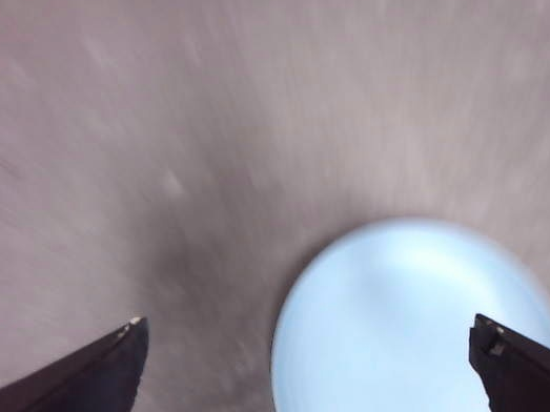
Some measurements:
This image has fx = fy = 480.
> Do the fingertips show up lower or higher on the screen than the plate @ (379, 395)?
In the frame, the fingertips appear higher than the plate @ (379, 395).
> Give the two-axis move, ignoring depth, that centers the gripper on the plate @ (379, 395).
It needs 0.046 m right and 0.141 m down.
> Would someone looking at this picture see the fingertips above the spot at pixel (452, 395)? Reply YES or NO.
YES.
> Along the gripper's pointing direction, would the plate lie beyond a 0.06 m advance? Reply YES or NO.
YES.
